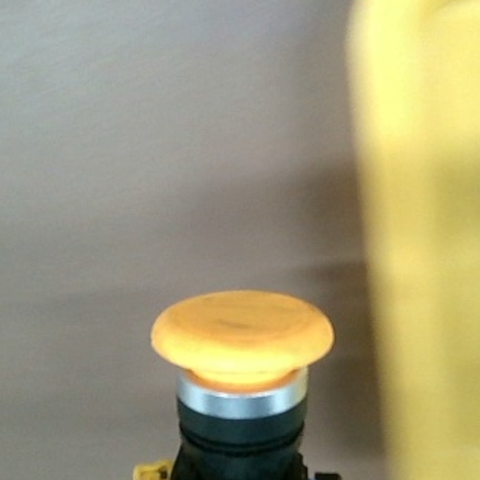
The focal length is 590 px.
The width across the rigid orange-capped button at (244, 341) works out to 1.5 inches.
